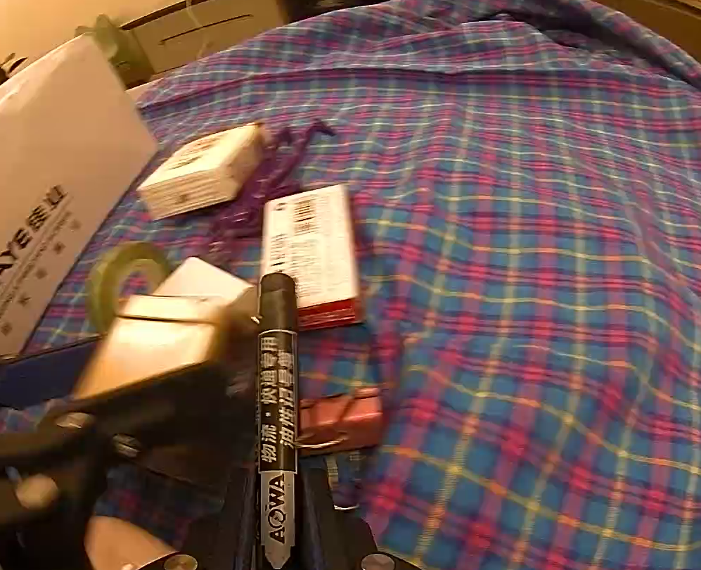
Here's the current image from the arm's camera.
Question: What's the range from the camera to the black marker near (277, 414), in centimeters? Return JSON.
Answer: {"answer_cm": 10.6}

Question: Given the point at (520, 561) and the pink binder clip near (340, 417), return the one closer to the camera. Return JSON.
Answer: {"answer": "point at (520, 561)"}

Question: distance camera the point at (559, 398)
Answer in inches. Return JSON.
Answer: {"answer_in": 4.7}

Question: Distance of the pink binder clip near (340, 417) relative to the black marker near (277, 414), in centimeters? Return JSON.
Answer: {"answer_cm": 3.0}

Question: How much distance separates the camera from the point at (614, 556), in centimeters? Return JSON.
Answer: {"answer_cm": 9.1}

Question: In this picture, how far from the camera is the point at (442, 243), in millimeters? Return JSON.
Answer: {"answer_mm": 183}

